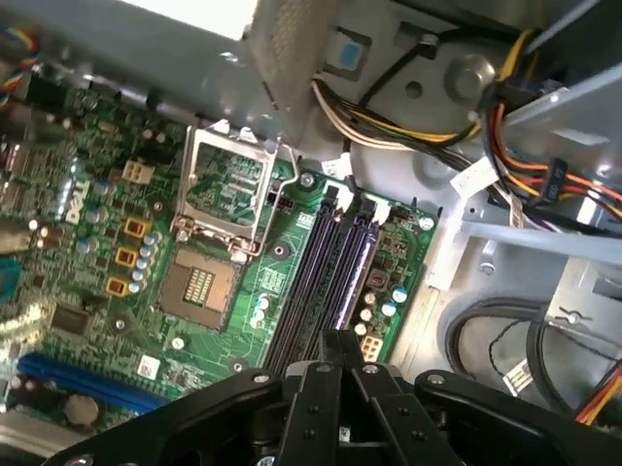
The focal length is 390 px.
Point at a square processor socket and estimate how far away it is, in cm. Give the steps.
Pixel: (199, 282)
Edge pixels: (164, 276), (232, 299)
Size in pixels = √((232 − 164)² + (299 − 276)²) = 72 px
Actual size ≈ 4.2 cm
Depth = focal length × actual size / size in pixels = 390 × 4.2 / 72 = 22.8 cm
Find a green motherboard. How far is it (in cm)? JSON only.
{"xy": [148, 306], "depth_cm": 22.8}
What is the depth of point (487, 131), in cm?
17.0
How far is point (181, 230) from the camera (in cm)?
22.2
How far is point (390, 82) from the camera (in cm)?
22.3
